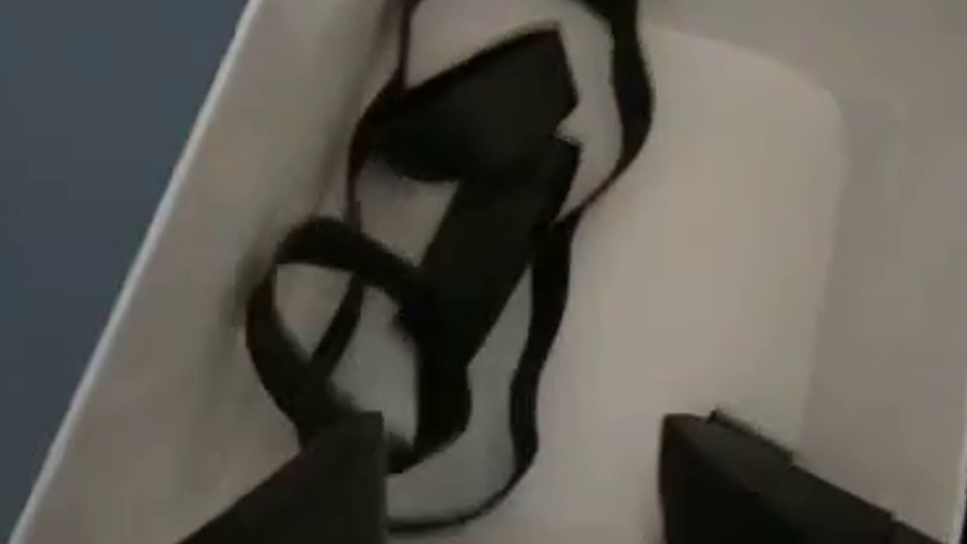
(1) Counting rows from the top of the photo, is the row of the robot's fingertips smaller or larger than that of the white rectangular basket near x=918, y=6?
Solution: The row number is larger for the robot's fingertips.
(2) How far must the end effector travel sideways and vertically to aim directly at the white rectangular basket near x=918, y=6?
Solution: Move the gripper 3.6in right and 2.0in up.
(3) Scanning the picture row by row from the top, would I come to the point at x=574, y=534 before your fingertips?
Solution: No.
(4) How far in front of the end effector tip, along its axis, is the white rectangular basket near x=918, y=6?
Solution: About 3.9in along the axis.
